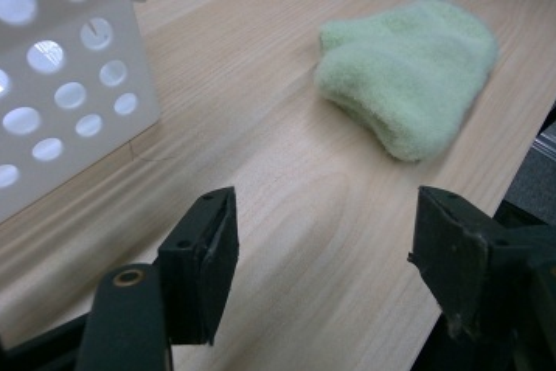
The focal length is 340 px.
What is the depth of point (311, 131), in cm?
15.8
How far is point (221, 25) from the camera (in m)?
0.187
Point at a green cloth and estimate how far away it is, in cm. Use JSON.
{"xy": [409, 58], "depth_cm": 15.4}
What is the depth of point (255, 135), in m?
0.152
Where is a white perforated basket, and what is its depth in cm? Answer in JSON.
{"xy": [64, 100], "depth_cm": 10.3}
